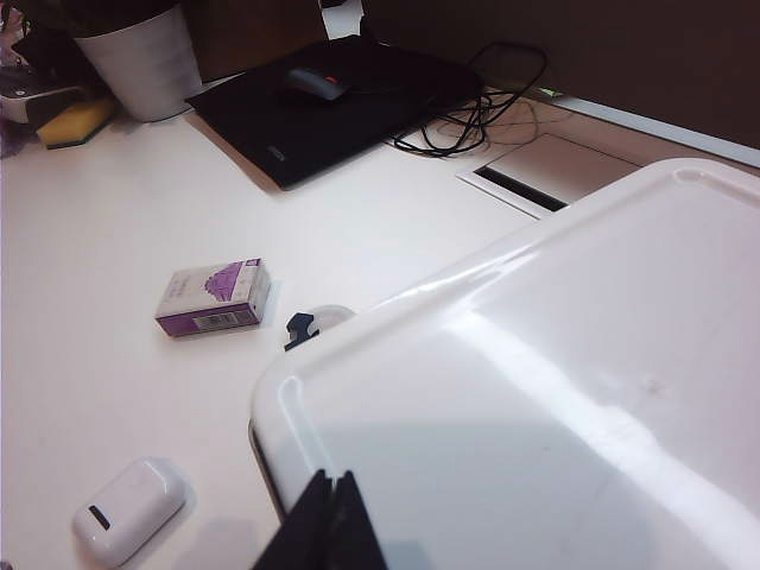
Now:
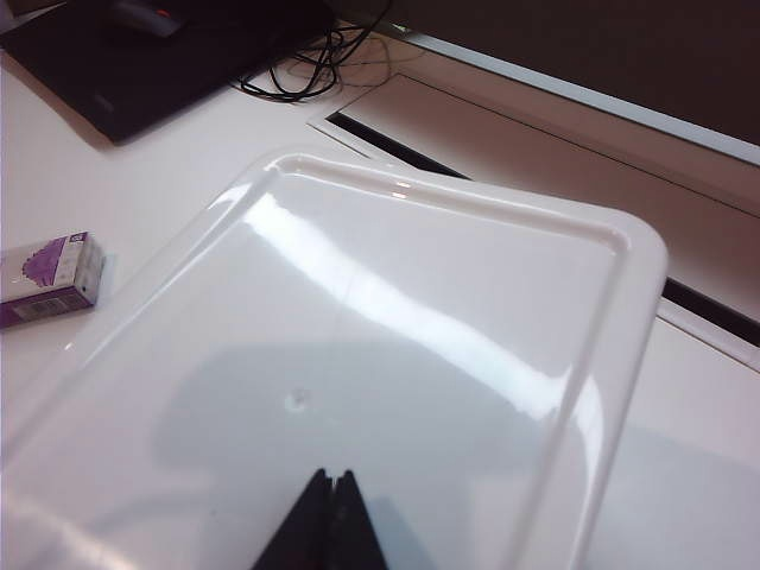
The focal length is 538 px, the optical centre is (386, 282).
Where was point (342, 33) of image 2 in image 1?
[491, 98]
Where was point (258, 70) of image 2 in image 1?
[410, 129]
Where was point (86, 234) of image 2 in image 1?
[259, 260]
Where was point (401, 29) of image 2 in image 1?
[550, 93]
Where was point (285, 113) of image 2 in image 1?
[435, 167]
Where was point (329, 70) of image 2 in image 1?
[477, 130]
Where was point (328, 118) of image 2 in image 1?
[476, 171]
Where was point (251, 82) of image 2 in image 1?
[404, 139]
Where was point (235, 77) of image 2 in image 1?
[389, 135]
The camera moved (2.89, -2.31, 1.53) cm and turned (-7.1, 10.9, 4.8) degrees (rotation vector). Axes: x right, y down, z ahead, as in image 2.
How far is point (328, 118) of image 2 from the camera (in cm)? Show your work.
Match in image 1: (476, 171)
Lens distortion: small
With the camera's turn undone = (476, 171) rotated by (7.1, -10.9, -4.8) degrees = (361, 98)
Parallax in x = 361 - 328 = 33 px
Pixels from centre = 361 - 386 = -25 px
Depth = (focal length * move right - pixels from centre * move ahead) / parallax = (538 * 2.89 - (-25) * 1.53) / 33 = (1554.82 - (-38.25)) / 33 = 1593.07 / 33 = 48.3 cm
